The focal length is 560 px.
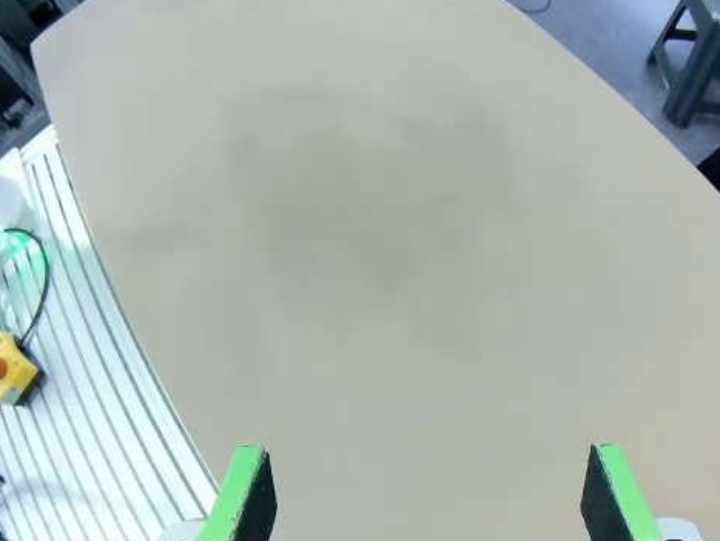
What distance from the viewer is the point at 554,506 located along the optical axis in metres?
0.434

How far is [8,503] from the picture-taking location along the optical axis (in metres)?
0.662

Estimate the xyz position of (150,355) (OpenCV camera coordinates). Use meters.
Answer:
(-0.220, 0.085, 0.554)

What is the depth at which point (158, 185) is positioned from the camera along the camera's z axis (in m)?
0.636

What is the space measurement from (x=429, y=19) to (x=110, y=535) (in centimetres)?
78.1

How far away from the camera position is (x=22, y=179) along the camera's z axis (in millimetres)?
874

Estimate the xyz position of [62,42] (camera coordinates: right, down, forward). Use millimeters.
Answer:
(-506, -387, 800)

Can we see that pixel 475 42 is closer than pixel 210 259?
No

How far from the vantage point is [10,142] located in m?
1.846

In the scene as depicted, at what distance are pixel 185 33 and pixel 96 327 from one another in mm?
437

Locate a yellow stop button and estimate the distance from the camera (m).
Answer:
[5,370], 0.666 m

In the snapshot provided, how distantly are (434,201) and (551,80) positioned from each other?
21.3cm

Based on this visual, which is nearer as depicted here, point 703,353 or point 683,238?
point 703,353

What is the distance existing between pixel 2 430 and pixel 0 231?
1.052ft

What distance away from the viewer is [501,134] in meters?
0.582

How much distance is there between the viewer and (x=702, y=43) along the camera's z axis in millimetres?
1250

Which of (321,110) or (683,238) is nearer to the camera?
(683,238)

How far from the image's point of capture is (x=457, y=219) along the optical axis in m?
0.552
